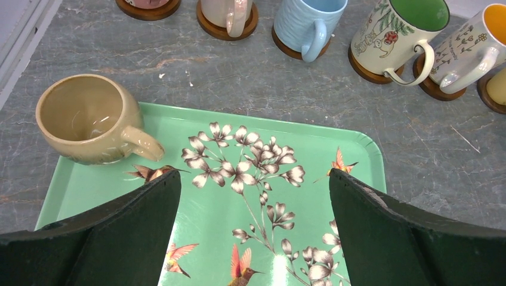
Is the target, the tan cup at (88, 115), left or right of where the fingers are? left
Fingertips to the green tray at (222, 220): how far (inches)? approx. 8.4 inches
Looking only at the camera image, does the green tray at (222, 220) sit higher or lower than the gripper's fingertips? lower
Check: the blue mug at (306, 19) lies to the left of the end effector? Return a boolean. false
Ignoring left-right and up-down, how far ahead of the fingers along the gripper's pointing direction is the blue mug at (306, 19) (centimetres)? approx. 30.6 centimetres
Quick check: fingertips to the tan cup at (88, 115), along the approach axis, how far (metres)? approx. 0.160 metres
